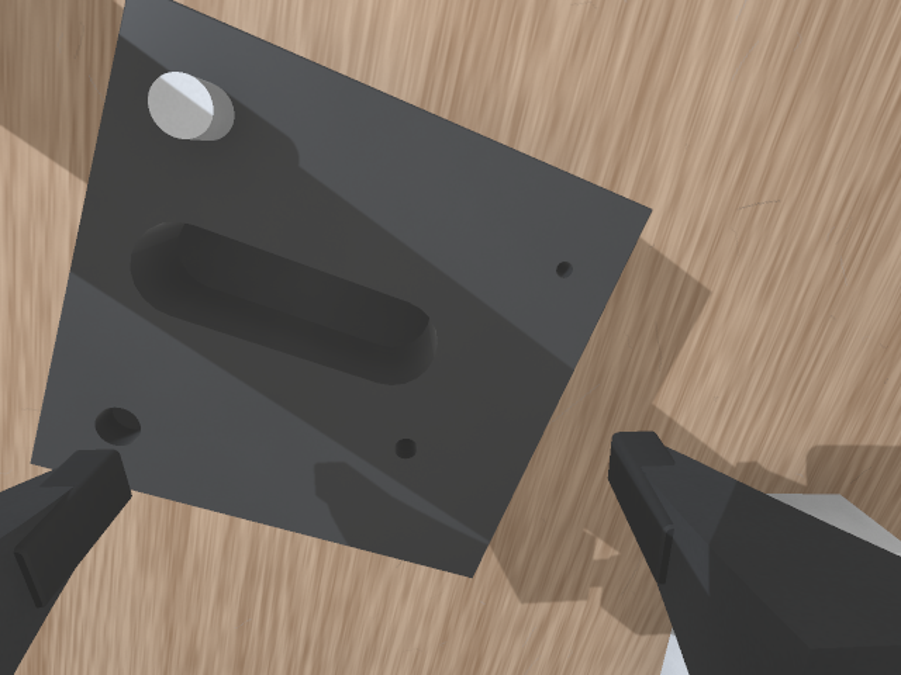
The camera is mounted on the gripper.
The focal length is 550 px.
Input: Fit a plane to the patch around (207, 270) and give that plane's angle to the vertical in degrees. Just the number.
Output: 90
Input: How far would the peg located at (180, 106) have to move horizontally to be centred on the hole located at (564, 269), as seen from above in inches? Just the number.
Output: 4
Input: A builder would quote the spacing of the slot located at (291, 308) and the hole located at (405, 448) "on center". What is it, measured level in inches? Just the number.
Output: 2
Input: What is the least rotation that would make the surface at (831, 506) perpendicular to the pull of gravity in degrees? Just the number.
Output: 90
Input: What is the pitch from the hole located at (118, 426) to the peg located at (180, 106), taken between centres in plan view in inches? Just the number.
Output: 4
